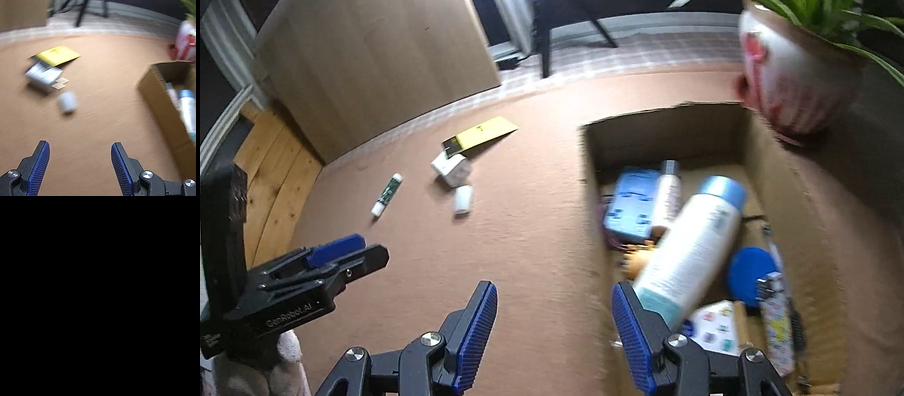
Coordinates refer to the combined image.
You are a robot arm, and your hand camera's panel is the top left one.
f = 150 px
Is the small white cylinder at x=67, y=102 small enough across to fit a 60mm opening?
Yes
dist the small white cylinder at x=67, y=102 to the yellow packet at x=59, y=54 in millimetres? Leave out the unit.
114
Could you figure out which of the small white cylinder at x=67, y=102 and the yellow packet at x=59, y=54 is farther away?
yellow packet
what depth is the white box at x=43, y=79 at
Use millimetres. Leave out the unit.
239
